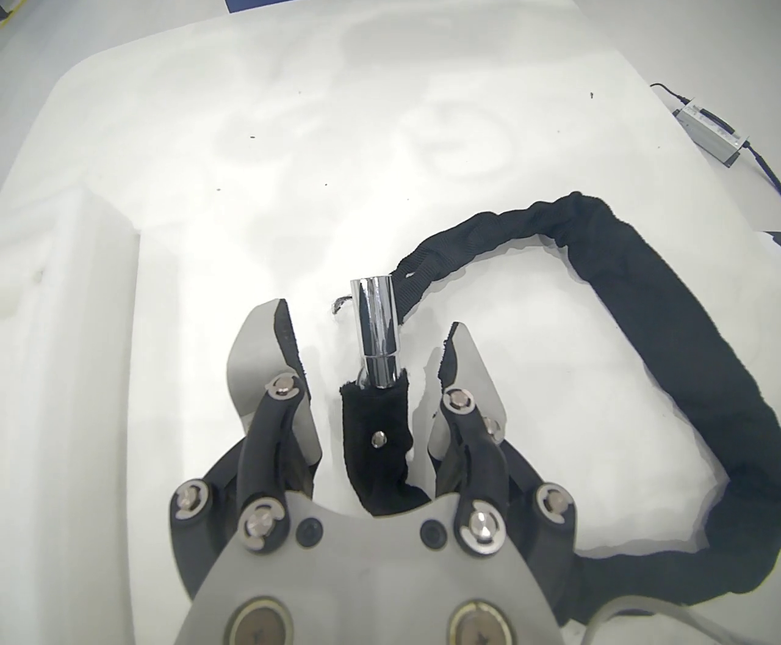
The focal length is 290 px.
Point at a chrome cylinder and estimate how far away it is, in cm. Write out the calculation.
Position in the image: (373, 301)
Endpoints: (372, 277), (380, 388)
Span in pixels = √((380 − 372)² + (388 − 277)²) = 111 px
True span ≈ 4.8 cm
Distance from the camera = focal length × true span ÷ span in pixels = 290 × 4.8 ÷ 111 = 12.5 cm
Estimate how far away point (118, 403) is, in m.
0.153
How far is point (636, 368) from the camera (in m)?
0.146
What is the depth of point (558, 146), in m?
0.205
